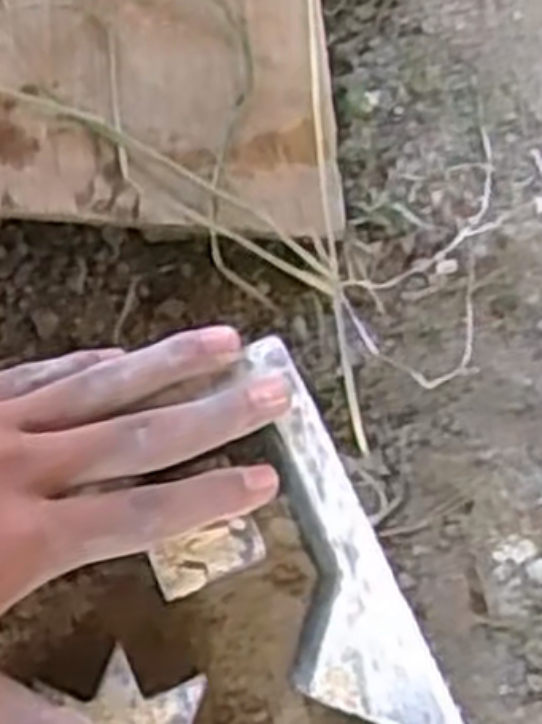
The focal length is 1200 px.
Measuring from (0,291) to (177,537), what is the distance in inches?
7.93

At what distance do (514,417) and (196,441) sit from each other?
0.716 feet

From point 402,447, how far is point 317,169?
0.14 metres

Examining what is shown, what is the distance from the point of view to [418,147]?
0.60 meters

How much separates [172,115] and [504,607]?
0.26 meters

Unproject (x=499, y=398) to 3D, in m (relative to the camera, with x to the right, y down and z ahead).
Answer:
(0.106, 0.016, 0.582)

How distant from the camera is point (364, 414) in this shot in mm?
575

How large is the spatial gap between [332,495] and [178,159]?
0.18 metres

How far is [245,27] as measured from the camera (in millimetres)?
552

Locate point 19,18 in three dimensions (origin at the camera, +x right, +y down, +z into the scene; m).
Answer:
(-0.105, -0.145, 0.487)

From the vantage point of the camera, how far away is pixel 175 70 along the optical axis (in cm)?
53.8

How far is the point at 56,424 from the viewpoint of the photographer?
40.2 centimetres

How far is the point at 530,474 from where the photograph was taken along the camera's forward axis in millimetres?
576

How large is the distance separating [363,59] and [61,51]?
0.18 meters

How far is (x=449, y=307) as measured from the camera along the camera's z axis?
58.5cm

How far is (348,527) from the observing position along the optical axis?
42.6 centimetres

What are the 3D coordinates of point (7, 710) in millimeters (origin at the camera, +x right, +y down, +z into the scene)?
(-83, 109, 383)

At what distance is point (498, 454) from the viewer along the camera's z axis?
576 mm
